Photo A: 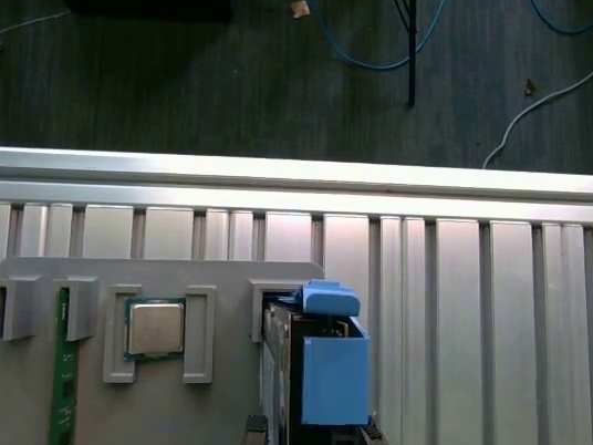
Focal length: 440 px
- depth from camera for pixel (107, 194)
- 286 mm.
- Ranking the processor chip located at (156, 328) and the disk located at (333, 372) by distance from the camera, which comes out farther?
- The processor chip.
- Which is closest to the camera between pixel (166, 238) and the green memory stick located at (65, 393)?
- The green memory stick located at (65, 393).
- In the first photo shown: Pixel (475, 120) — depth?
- 1232 mm.
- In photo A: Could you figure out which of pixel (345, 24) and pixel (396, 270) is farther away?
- Pixel (345, 24).
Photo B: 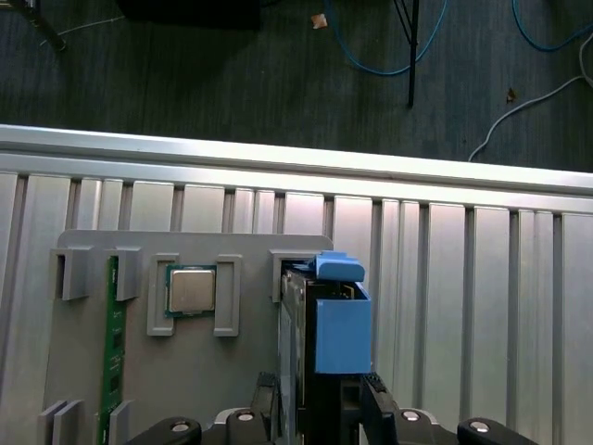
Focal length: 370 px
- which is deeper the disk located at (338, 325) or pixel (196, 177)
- Pixel (196, 177).
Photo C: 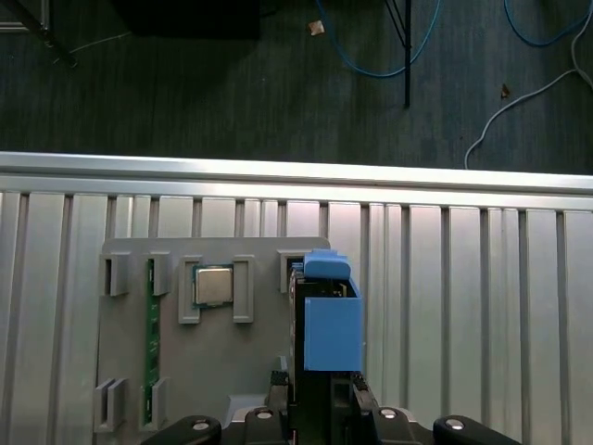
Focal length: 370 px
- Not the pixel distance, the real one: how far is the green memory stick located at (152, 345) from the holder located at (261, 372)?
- 97 mm.
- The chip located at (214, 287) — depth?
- 321 mm.
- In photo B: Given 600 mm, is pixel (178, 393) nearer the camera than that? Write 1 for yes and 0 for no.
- 1
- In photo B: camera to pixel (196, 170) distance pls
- 289 mm.
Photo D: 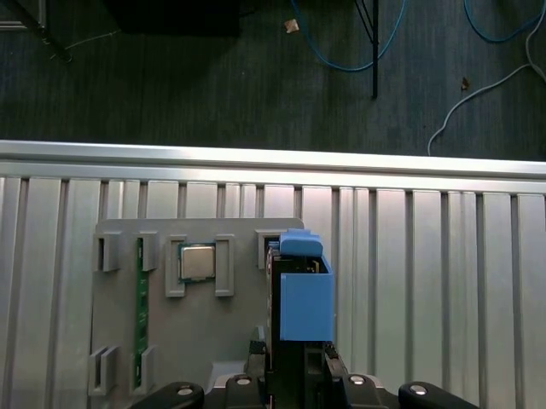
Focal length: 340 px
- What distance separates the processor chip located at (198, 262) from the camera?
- 324 mm.
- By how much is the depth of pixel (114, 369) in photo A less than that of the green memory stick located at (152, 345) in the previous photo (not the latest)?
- 55 mm.
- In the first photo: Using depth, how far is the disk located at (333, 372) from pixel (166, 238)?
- 190 mm.
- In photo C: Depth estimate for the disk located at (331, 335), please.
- 126 mm.
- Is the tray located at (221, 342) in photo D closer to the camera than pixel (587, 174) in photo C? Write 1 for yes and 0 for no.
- 1
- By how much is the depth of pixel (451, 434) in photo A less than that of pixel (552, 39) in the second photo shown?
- 959 mm.
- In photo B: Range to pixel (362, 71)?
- 1173 mm.
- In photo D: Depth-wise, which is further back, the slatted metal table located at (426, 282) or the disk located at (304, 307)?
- The slatted metal table.
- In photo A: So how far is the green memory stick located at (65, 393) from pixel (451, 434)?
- 245 mm.
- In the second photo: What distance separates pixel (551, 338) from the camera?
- 302 mm.
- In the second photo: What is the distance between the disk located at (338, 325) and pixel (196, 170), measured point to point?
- 206 mm.
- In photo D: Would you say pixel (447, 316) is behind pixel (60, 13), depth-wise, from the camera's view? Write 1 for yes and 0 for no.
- 0
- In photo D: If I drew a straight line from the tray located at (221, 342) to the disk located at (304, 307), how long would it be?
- 233 mm.
